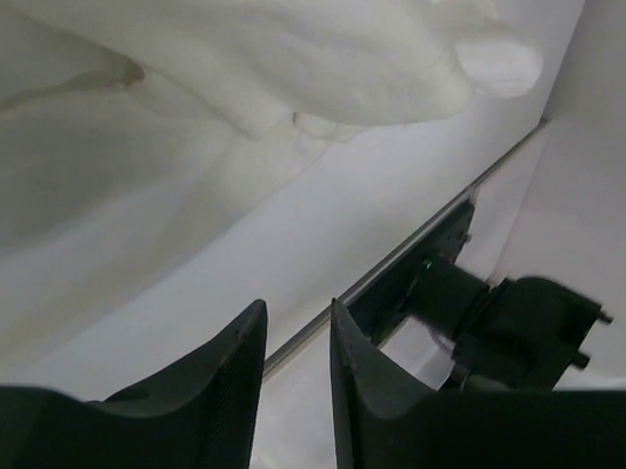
### The spot at pixel (597,46) is how far from the camera? Use a full sentence.
The range from the camera to the spot at pixel (597,46) is 19 in.

### What's the z-distance of the spot at pixel (53,290) from the camera? Use a full sentence.
By my estimate, the spot at pixel (53,290) is 6 in from the camera.

### What depth would a depth sensor at the camera report for the spot at pixel (561,1)? Use a full sentence.
The camera is separated from the spot at pixel (561,1) by 16 in.

### What is the depth value of the spot at pixel (144,294)? Use a full sentence.
The spot at pixel (144,294) lies at roughly 7 in from the camera.

### Work out how far the spot at pixel (66,51) is from the spot at pixel (144,294). Reply in plain English.
Straight-line distance, the spot at pixel (66,51) to the spot at pixel (144,294): 4 in.

### Can you tell how far the spot at pixel (58,375) is from the camera? Use a full sentence.
By my estimate, the spot at pixel (58,375) is 7 in from the camera.

### Camera-to-spot at pixel (66,51) range? Use a full sentence.
The z-distance from the camera to the spot at pixel (66,51) is 5 in.

